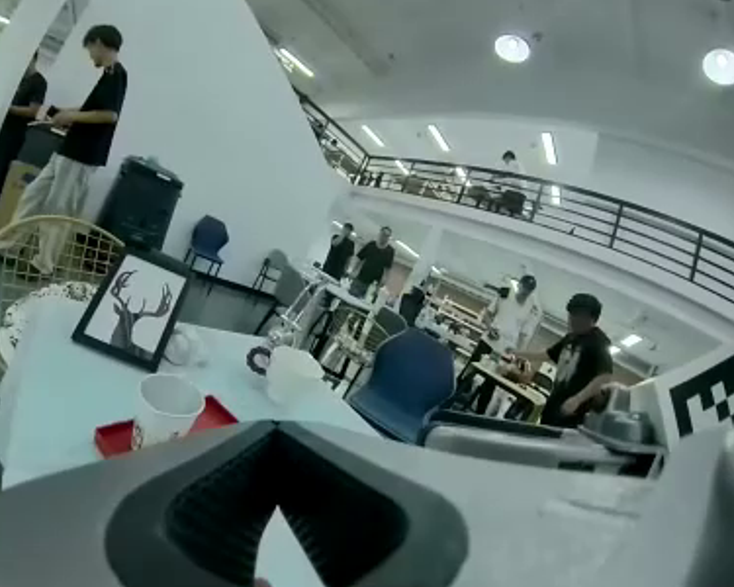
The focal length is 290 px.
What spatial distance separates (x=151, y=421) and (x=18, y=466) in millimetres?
140

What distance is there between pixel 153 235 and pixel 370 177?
4.61m

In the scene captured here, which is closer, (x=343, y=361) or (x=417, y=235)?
(x=343, y=361)

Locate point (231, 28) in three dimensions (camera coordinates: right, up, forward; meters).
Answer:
(-1.228, 2.888, 2.254)

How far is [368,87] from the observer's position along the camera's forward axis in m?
5.00

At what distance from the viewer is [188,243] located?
9.140 feet

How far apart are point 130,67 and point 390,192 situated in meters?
4.44

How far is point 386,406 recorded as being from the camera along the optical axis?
151.5cm

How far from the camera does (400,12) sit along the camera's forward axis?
146.39 inches

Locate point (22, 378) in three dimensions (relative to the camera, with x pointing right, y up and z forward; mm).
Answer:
(-388, -114, 188)

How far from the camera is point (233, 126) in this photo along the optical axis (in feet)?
8.93

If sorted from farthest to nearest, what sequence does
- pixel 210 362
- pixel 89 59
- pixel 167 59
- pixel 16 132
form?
pixel 167 59 → pixel 89 59 → pixel 16 132 → pixel 210 362

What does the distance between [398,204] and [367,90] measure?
227.3cm

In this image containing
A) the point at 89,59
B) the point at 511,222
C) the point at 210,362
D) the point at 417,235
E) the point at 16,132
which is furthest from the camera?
the point at 417,235

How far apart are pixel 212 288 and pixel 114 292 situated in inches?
122.79

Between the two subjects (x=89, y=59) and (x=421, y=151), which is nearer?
(x=89, y=59)

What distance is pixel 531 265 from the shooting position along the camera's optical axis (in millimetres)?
4606

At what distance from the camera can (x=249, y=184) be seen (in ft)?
10.32

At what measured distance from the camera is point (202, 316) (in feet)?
9.04

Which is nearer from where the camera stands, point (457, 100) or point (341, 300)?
point (341, 300)

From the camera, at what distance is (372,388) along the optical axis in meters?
1.58

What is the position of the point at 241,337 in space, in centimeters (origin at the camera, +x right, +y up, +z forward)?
(-30.6, -11.5, 68.7)

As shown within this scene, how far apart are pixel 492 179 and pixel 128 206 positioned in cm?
525.7
